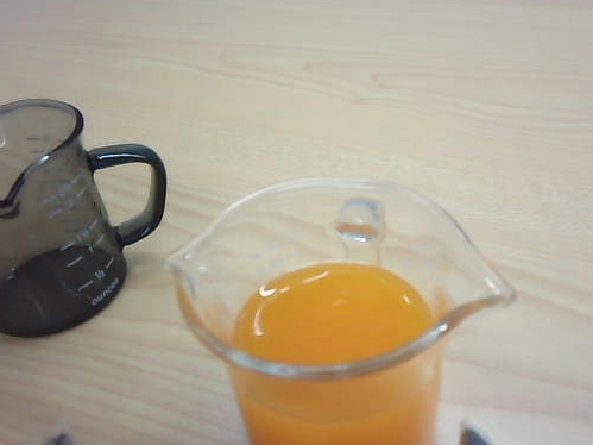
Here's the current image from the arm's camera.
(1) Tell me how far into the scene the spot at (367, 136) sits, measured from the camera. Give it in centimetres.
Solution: 27.4 cm
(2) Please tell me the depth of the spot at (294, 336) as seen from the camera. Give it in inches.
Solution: 4.5 in
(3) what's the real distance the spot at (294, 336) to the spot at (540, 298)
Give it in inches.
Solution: 4.0 in
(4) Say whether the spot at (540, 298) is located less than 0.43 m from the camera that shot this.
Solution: Yes
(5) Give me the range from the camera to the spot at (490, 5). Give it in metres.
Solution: 0.414 m
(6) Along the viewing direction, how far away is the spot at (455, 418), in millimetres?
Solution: 146 mm
